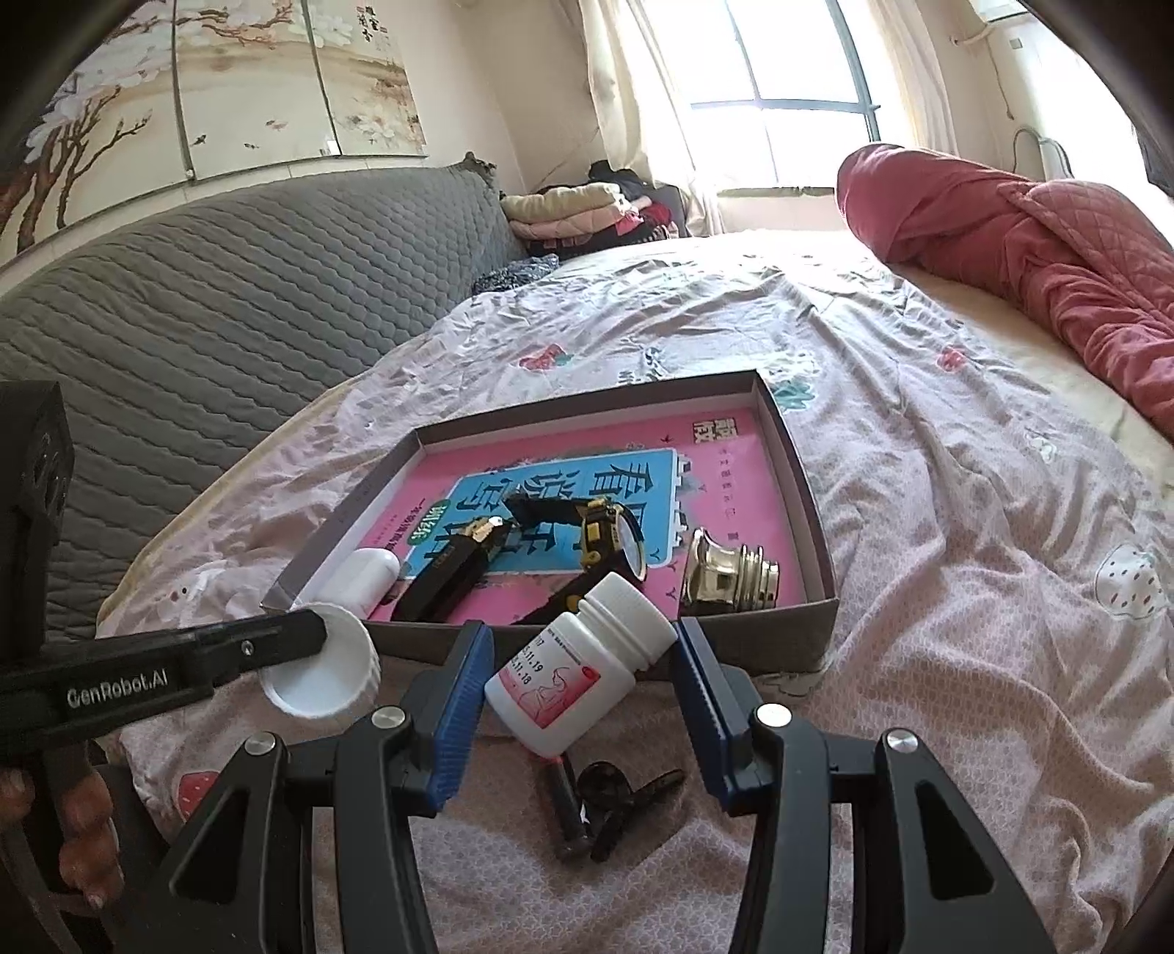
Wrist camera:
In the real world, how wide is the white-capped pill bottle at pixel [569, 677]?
around 25 millimetres
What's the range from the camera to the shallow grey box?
around 141 millimetres
